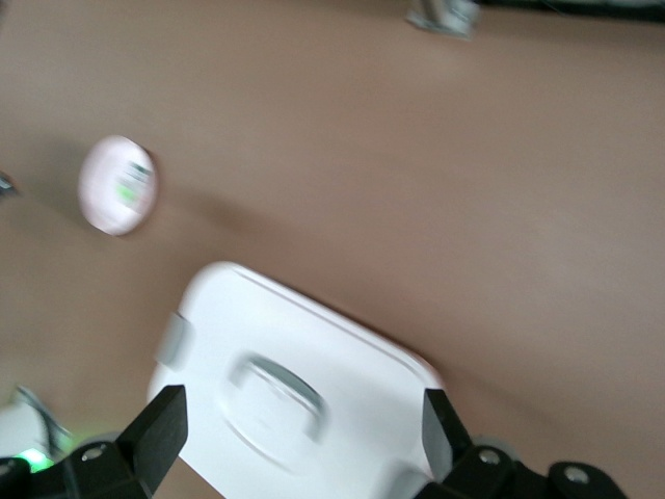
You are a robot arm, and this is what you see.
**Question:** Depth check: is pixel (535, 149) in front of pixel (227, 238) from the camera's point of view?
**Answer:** Yes

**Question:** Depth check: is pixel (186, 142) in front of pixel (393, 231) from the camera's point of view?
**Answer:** No

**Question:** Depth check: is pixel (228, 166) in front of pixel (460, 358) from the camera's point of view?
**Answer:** No

